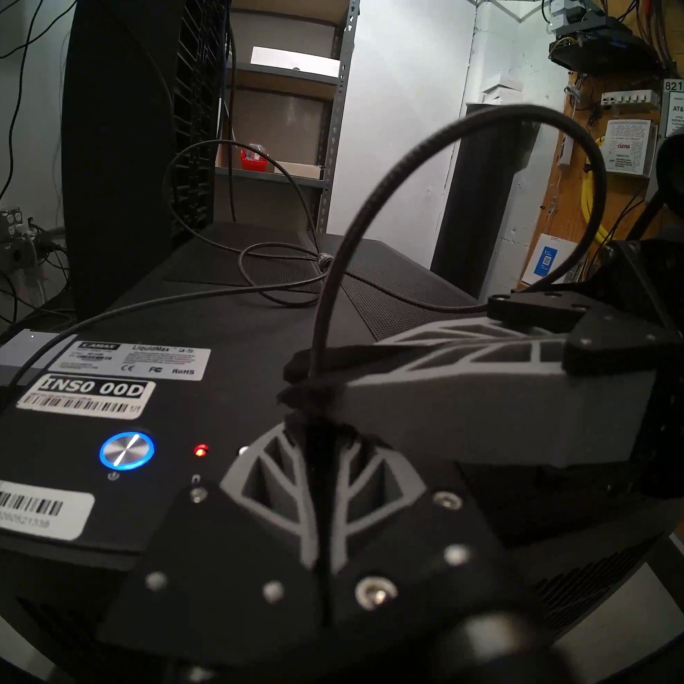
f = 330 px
If the right half of the photo were blacked out, could you still see the red LED? yes
Would the centre of the photo get closer to the red LED if the red LED were nudged slightly leftward? no
